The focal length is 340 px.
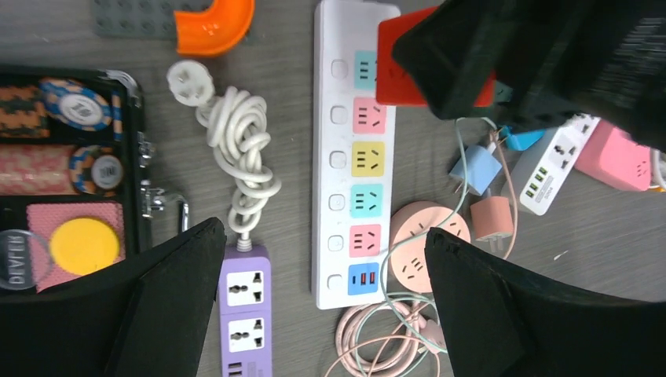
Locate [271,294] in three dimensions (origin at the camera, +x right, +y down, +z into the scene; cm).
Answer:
(-6.1, 10.4, 33.3)

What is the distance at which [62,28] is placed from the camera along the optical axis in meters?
0.274

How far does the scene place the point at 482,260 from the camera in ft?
0.318

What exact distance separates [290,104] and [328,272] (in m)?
0.174

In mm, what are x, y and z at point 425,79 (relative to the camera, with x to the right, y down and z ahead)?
(53, -63, 196)

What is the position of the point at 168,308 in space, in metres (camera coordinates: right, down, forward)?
(-0.046, 0.034, 0.095)

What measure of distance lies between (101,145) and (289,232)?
0.602ft

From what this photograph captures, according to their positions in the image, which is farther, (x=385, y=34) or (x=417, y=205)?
(x=417, y=205)

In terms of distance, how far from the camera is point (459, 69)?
0.159 metres

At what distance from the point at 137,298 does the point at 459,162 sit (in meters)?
0.367

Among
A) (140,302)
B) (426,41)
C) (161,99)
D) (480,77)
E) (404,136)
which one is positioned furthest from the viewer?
(404,136)

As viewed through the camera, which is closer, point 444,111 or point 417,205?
point 444,111

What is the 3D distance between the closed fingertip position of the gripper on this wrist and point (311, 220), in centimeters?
21.5

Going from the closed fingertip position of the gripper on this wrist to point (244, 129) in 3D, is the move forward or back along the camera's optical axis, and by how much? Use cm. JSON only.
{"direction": "forward", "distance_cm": 14.0}

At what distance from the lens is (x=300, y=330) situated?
1.252 feet

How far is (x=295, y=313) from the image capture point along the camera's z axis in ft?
1.235

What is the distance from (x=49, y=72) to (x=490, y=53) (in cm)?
30.1

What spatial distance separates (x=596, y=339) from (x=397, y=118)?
33.2 cm

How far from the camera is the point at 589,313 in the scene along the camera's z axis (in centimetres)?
5.4

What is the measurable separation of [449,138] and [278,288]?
25.6 cm

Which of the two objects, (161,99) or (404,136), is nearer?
(161,99)

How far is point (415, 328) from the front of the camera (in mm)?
405

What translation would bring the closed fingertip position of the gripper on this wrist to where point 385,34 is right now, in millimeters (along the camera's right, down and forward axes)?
(40, -127, 89)

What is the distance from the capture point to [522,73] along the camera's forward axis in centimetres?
15.2

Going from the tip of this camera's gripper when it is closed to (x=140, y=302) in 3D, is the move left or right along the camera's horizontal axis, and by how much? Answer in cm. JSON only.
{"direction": "left", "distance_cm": 4.3}

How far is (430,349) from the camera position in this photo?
421 mm

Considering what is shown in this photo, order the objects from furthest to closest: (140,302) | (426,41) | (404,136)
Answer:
(404,136) → (426,41) → (140,302)
